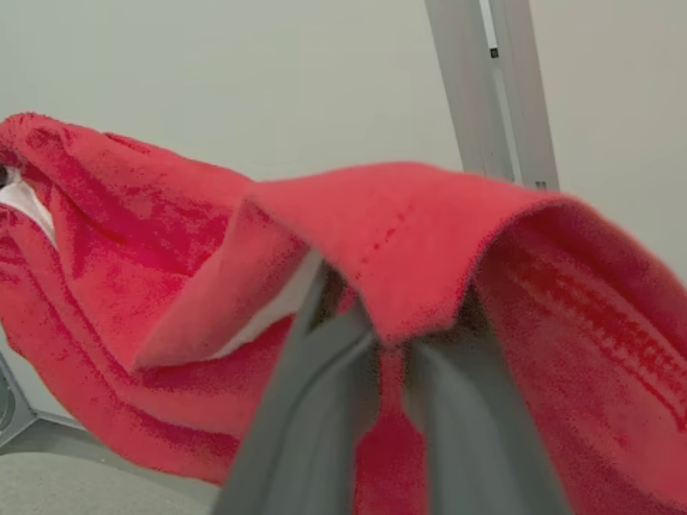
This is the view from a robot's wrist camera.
The distance between the lens and the point at (401, 17) is 51.6 cm.
The distance from the camera to the point at (234, 86) exceeds that to the point at (562, 38) by 17.6 cm.
Straight-line distance, the point at (401, 17) to the point at (234, 86): 18.9 cm.
As far as I can tell, the point at (456, 34) is 50.1 cm from the camera.
The point at (536, 26) sits 46.4 cm from the camera.
Along the camera's viewing axis, the point at (423, 3) is 50.1 cm out.
